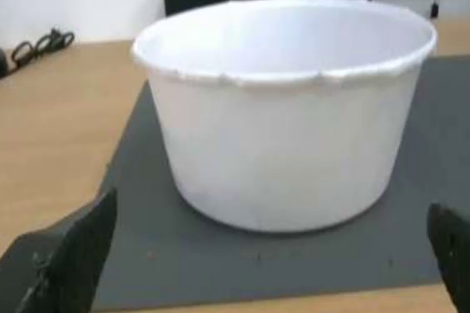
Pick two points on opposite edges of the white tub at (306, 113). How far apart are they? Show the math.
Physical span ≈ 17.6 cm
Endpoints: (160, 122), (408, 107)
Span in the image = sqrt((408 - 160)^2 + (122 - 107)^2) = 248 px
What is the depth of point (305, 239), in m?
0.290
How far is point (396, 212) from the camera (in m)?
0.309
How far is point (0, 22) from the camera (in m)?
0.789
